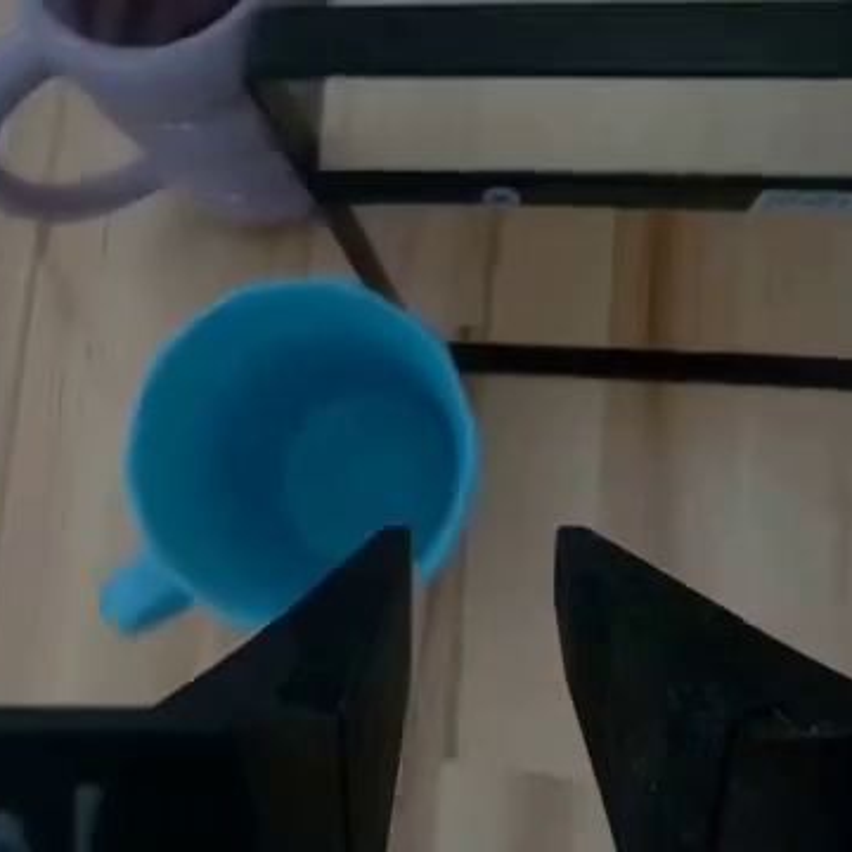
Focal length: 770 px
<question>On a centred gripper, which side is a bumper pad against the lavender mug at 150,55 least needed, right or left?</question>
<answer>right</answer>
<question>From the camera's view, which side of the gripper is the blue mug at 304,441 not on, left or right?</question>
<answer>right</answer>
<question>The arm nudges the blue mug at 304,441 directly toward the lavender mug at 150,55. In which image direction does the blue mug at 304,441 move, right or left?</question>
<answer>left</answer>
